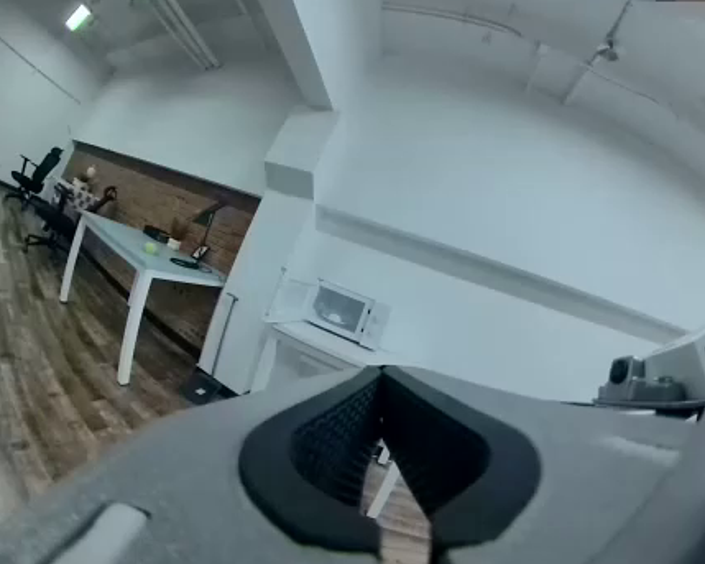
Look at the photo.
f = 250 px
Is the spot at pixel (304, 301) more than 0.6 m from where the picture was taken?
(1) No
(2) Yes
(2)
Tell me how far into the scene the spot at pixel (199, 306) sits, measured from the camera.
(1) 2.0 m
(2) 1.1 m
(1)
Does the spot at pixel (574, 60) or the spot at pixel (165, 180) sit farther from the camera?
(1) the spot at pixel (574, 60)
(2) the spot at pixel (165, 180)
(2)
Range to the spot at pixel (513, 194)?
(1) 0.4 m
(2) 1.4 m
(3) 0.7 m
(2)
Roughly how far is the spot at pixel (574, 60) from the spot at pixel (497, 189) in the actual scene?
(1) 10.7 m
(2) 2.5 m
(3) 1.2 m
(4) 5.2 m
(3)
